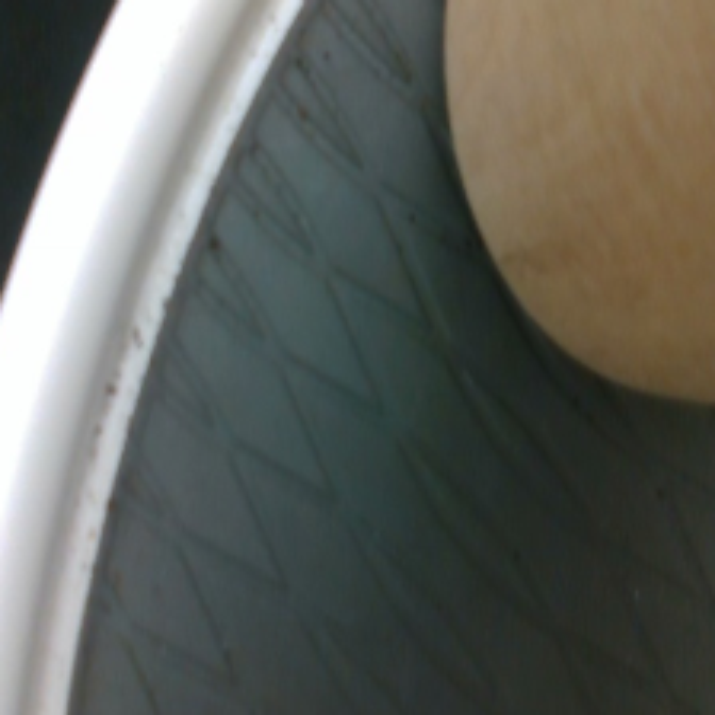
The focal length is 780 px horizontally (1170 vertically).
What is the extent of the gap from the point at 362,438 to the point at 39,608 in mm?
43

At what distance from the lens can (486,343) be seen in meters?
0.109

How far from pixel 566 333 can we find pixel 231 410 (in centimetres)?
4.4

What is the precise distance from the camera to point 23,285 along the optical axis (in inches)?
3.70

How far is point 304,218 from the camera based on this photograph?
4.18 inches

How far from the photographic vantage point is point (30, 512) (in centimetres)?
9.5

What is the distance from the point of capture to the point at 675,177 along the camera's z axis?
52mm

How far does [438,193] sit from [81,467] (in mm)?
52

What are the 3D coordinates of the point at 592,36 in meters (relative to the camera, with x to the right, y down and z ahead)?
(0.015, -0.015, 0.054)

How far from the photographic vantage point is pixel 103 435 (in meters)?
0.100

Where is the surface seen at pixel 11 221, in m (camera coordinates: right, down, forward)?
(-0.125, -0.032, 0.277)

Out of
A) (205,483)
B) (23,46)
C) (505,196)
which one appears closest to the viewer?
(505,196)

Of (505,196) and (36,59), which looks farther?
(36,59)

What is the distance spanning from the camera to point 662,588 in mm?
111

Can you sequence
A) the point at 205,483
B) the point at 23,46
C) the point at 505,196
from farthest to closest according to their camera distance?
the point at 23,46 → the point at 205,483 → the point at 505,196

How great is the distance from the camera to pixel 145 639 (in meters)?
0.102

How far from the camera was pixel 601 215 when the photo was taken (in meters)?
0.063

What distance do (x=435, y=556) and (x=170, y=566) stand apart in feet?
0.116

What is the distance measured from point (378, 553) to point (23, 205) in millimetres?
218

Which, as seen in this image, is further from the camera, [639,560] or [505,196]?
[639,560]

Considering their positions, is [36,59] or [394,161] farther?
[36,59]

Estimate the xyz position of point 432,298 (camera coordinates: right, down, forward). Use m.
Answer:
(0.009, -0.006, 0.108)

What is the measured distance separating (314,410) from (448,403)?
0.018 m
